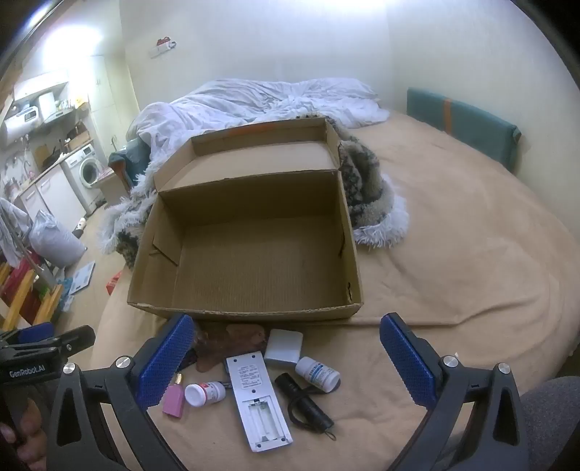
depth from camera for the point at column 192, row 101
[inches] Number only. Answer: 42.7
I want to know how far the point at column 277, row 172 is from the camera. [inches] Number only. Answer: 11.5
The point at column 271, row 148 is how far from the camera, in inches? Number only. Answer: 15.0
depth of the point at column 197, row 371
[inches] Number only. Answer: 9.7
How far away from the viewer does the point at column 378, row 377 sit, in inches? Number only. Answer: 8.6
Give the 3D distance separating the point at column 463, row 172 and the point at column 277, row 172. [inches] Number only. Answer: 26.8
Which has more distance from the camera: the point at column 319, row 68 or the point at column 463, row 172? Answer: point at column 319, row 68
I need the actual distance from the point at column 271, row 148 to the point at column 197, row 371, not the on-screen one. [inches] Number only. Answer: 15.1
